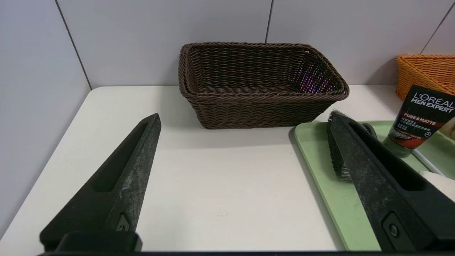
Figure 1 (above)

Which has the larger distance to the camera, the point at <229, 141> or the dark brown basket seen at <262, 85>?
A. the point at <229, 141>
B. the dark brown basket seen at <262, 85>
B
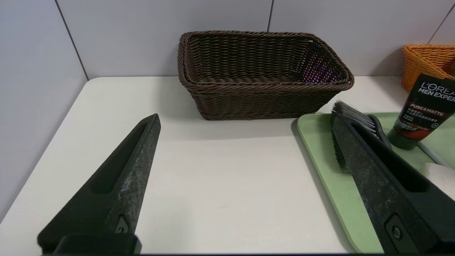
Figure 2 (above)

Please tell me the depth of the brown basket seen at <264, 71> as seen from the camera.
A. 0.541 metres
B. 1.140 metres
A
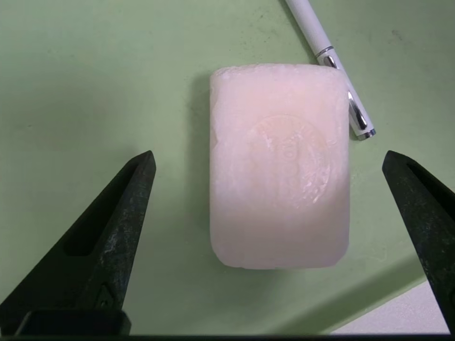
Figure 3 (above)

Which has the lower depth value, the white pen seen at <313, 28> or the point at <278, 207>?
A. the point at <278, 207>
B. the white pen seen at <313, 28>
A
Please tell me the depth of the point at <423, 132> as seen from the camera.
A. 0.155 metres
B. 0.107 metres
A
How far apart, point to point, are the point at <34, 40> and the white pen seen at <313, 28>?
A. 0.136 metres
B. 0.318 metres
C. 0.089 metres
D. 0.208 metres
A
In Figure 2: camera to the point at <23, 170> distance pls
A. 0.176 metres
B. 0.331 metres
B
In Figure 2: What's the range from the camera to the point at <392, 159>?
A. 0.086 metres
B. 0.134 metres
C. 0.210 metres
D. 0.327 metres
A
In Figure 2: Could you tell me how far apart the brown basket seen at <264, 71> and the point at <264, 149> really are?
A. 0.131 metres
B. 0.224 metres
B
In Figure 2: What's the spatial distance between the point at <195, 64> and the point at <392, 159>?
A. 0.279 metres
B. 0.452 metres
B
